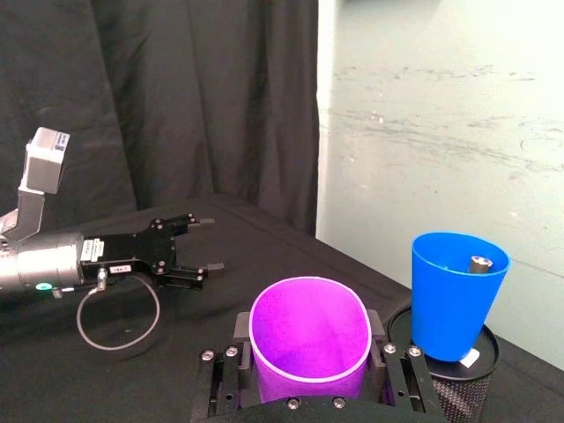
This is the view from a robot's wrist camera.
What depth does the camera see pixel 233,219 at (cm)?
76.3
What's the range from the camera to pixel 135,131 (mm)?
770
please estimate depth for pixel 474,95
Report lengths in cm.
64.5
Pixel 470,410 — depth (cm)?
25.6
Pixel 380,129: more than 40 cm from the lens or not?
yes
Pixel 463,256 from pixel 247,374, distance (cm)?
20.8
